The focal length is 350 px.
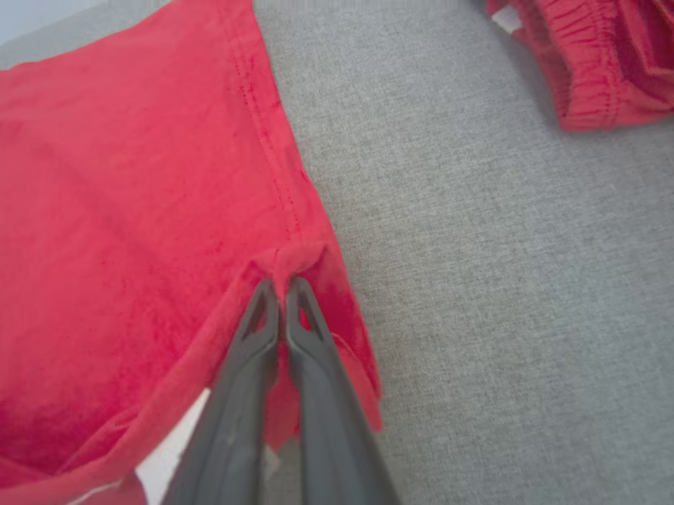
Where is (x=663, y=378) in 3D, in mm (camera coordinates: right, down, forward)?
(110, 43, 122)

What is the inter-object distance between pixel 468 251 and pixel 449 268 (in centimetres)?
1.0

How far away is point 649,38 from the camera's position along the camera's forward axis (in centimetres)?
13.3

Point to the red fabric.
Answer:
[295,259]

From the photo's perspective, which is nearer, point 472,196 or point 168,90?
point 472,196

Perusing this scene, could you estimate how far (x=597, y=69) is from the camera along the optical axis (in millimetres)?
140

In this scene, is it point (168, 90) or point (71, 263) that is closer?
point (71, 263)

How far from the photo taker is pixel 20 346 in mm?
142

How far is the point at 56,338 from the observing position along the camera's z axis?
0.143 meters

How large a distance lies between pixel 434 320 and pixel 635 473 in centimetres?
7.7

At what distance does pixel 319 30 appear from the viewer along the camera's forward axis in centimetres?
20.6

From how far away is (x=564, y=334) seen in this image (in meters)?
0.129

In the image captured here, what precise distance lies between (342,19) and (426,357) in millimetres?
192

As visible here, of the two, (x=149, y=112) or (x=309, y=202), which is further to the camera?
(x=149, y=112)

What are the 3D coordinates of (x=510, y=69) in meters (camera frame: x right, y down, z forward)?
(0.081, -0.086, 0.178)

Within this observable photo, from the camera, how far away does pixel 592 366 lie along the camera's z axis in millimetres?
124

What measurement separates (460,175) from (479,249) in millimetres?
34

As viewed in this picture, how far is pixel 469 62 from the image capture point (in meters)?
0.182
